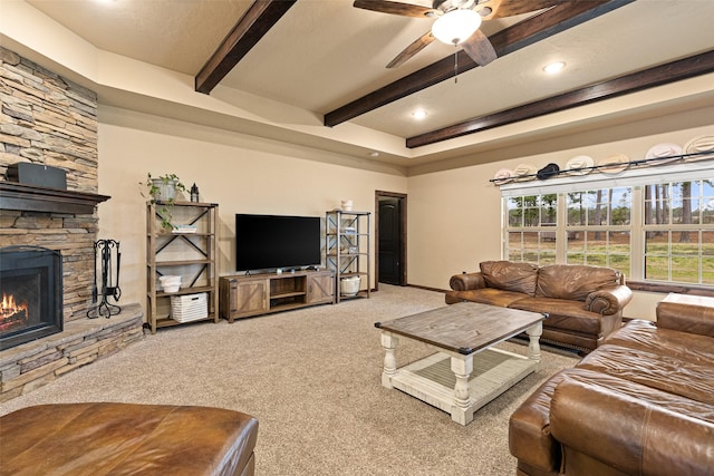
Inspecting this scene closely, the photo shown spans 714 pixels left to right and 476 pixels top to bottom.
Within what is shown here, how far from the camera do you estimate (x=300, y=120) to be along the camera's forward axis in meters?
4.65

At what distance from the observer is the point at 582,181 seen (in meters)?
4.61

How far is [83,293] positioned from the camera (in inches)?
131

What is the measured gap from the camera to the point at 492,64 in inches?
133

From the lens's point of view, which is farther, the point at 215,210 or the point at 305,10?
the point at 215,210

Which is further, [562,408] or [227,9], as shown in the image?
[227,9]

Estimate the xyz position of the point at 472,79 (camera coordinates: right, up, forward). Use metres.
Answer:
(1.34, 1.84, 3.71)

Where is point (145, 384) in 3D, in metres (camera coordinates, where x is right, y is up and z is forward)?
(-1.67, -1.15, 2.52)

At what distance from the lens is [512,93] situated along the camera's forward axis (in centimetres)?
407

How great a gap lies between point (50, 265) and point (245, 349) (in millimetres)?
1899

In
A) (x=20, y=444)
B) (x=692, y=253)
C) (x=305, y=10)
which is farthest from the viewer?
(x=692, y=253)

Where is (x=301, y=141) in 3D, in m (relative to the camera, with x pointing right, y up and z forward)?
(-0.89, 1.57, 5.16)

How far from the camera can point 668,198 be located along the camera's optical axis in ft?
13.2

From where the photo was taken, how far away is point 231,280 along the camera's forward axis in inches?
167

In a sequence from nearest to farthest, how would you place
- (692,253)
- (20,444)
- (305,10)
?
(20,444)
(305,10)
(692,253)

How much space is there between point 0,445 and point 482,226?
5897mm

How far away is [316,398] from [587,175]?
15.3ft

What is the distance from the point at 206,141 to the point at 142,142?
0.77m

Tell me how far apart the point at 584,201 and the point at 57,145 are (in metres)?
6.44

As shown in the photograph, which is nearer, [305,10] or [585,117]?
[305,10]

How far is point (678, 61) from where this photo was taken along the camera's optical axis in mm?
3273

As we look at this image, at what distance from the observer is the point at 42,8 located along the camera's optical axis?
260 centimetres

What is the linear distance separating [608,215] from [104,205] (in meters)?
6.56
